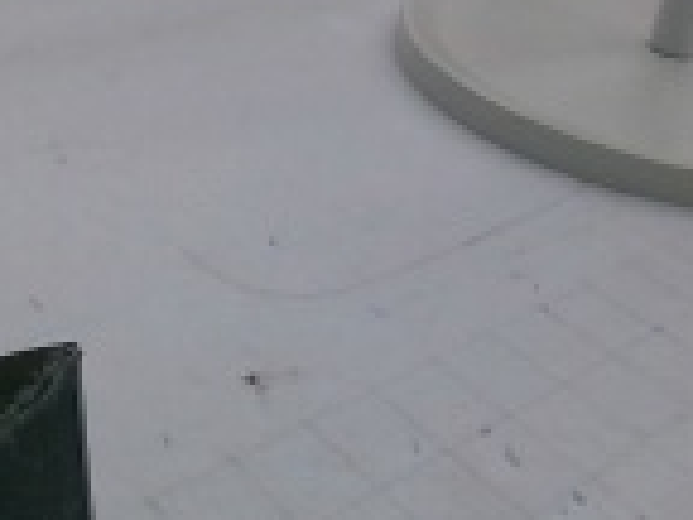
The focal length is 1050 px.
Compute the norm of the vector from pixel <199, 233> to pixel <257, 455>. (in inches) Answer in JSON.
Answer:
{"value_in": 3.4}
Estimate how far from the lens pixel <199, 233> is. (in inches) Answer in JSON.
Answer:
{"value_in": 11.1}
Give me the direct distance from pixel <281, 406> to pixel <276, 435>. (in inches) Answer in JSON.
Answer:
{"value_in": 0.4}
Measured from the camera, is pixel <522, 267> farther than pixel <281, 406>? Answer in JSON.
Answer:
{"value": true}
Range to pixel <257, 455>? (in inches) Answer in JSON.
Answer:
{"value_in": 8.4}
